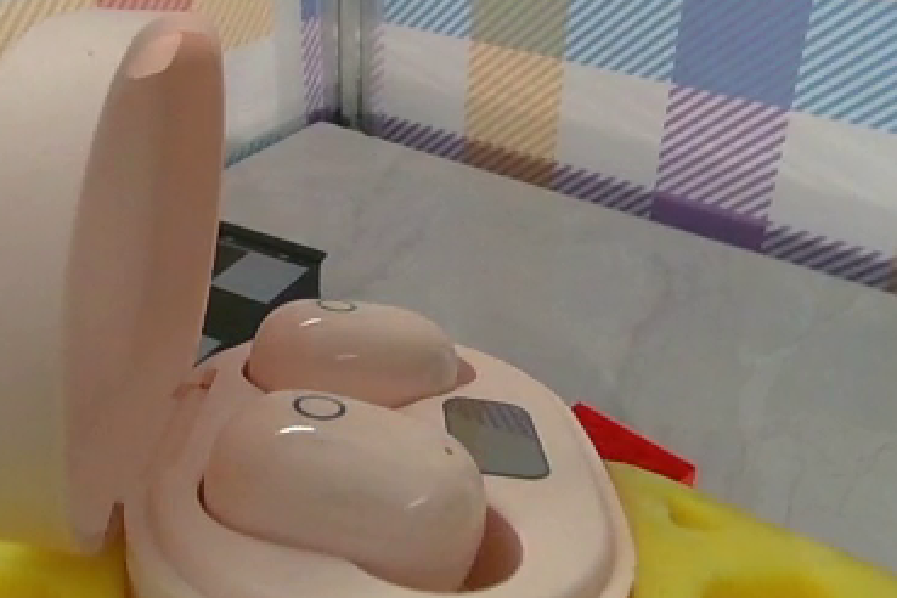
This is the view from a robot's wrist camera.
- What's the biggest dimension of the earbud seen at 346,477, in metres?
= 0.019
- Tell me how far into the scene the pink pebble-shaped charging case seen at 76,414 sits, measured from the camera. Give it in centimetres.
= 5.6
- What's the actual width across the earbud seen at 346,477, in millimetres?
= 11
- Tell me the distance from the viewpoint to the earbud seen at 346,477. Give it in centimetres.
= 6.3
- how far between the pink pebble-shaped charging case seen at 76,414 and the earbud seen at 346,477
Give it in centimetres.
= 1.8
